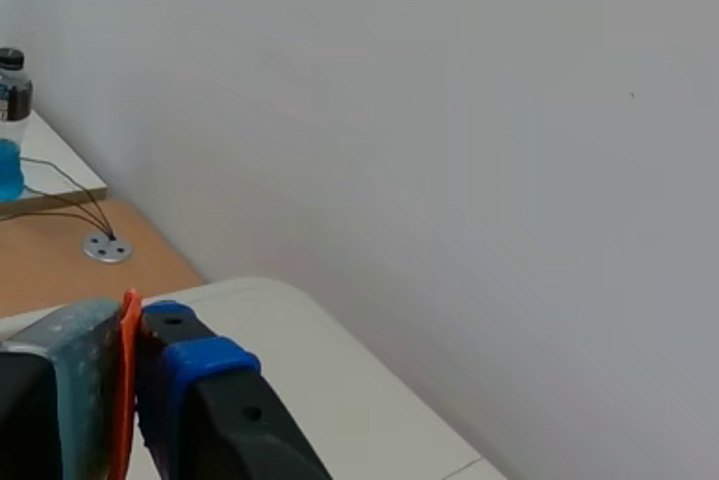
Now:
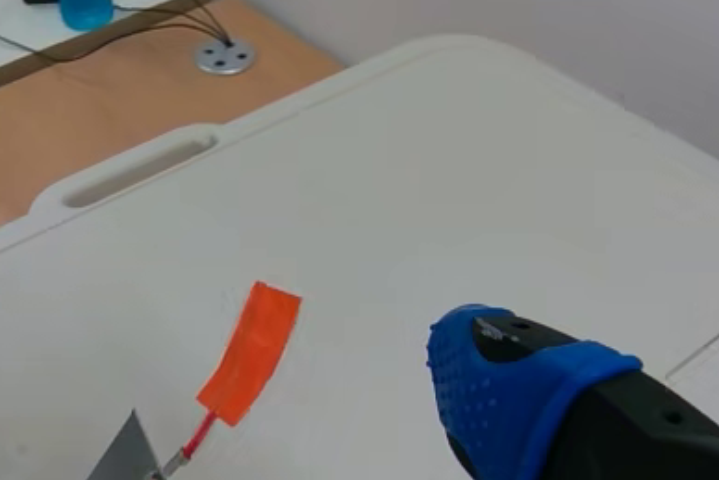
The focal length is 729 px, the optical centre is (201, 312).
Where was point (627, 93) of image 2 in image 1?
[386, 340]
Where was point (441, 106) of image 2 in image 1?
[253, 326]
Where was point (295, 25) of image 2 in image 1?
[167, 234]
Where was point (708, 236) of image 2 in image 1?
[404, 444]
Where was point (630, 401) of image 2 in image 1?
on the gripper
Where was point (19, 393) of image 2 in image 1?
out of view
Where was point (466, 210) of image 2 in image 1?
hidden
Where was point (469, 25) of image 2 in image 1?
[291, 268]
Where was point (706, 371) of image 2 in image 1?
out of view
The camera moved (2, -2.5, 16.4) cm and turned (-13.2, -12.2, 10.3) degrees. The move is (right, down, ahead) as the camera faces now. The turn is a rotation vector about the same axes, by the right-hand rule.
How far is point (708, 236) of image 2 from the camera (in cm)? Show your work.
Same point in image 1: (404, 444)
Lens distortion: too large to triangulate
Estimated depth ≈ 38.9 cm
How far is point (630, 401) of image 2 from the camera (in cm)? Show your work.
Same point in image 1: it moves with the camera, so can't triangulate
Estimated depth ≈ 8.0 cm
